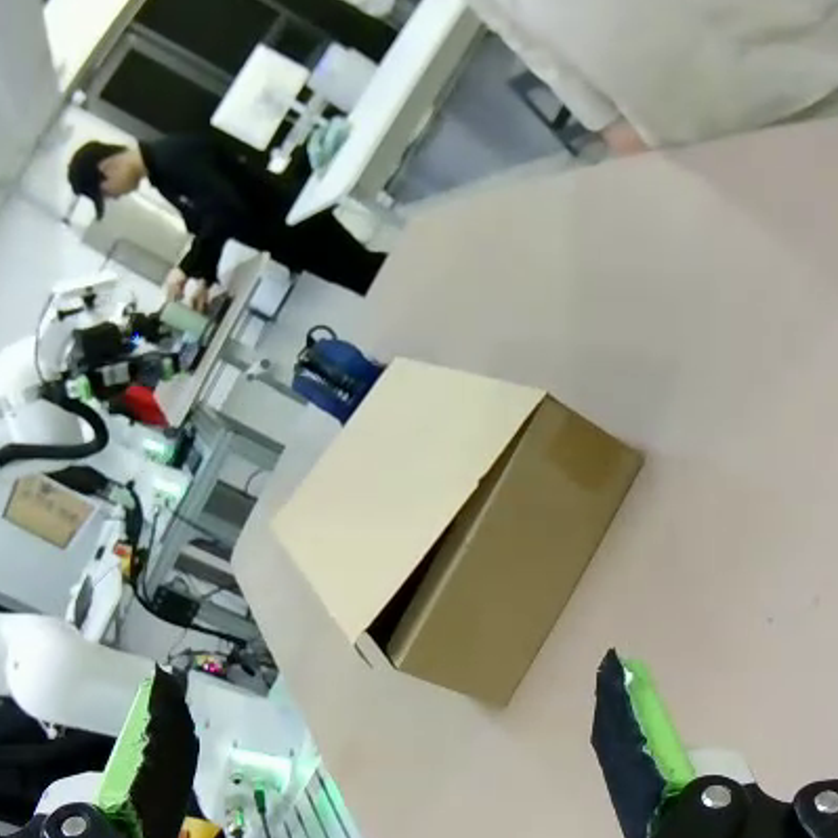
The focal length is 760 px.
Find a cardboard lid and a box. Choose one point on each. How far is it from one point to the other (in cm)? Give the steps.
Cardboard lid: at (431, 427), depth ≈ 51.9 cm
Box: at (446, 526), depth ≈ 42.9 cm
Difference in the image plane ≈ 5.9 cm
Depth difference = 51.9 - 42.9 = 9.0 cm
Straight-line distance = √(difference in the image plane² + depth difference²) = √(5.9² + 9.0²) = 10.8 cm
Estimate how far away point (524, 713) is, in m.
0.45
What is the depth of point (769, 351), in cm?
39.9
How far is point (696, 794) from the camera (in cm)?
10.4
